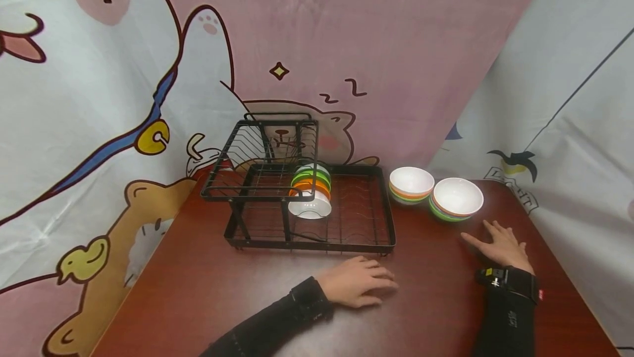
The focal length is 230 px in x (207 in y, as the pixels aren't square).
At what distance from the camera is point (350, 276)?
0.440 m

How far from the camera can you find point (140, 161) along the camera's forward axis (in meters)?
0.528

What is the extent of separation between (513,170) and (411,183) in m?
0.312

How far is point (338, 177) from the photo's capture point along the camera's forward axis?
0.751 metres

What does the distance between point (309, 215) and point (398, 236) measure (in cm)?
25.5

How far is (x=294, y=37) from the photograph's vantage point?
16.91 inches

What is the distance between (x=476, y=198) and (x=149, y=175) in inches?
31.87

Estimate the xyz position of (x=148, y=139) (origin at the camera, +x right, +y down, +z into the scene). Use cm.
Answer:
(-38.6, -10.1, 52.0)

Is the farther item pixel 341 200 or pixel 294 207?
pixel 341 200

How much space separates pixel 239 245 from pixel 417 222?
1.635 feet

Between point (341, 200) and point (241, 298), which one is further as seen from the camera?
point (341, 200)

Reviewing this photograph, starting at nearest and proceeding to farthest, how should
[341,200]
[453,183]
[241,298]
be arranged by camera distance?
1. [241,298]
2. [453,183]
3. [341,200]

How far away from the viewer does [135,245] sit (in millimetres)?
568

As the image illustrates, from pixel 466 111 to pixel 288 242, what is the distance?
0.544 metres

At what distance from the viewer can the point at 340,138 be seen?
0.631m

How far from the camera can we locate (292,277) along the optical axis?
0.543 m

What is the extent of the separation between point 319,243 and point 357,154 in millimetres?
314

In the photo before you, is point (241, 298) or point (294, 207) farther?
point (294, 207)

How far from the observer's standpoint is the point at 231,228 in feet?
1.859

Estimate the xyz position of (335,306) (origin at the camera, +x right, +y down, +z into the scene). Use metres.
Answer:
(0.038, 0.306, 0.499)

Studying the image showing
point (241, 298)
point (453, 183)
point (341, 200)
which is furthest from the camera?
point (341, 200)

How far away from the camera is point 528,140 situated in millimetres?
573

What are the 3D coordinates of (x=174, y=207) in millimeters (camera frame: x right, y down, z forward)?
(-422, 91, 672)
